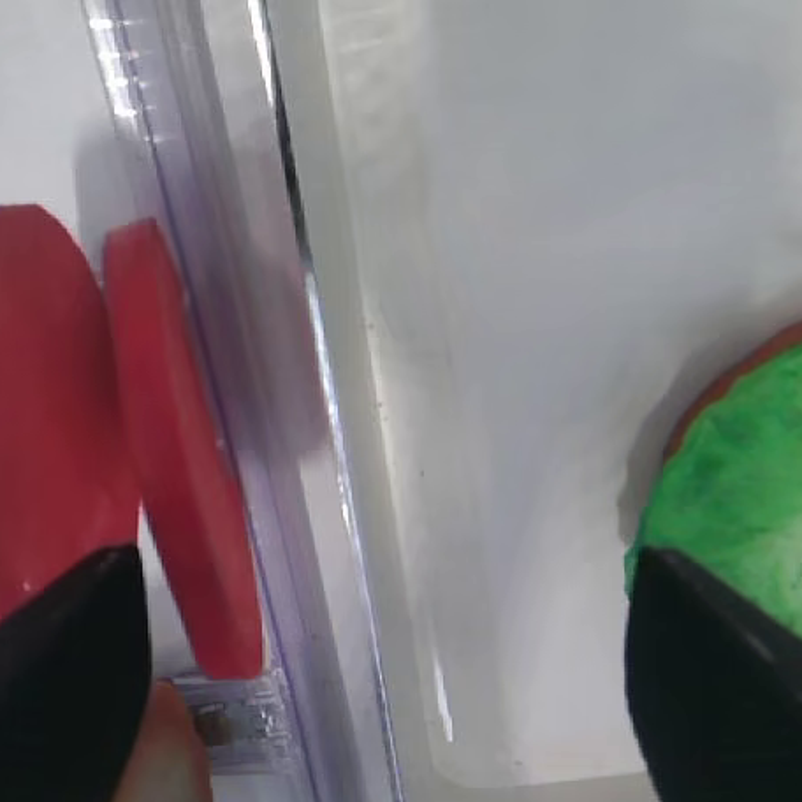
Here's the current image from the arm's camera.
Please report the left/right offset of the tomato slice at (189, 482) from the gripper.
[1] left 27mm
[2] right 27mm

[1] left 27mm

Quick one: in the hand's frame, is the tomato slice at (189, 482) up or down from the tool line, and how far?

Up 15mm.

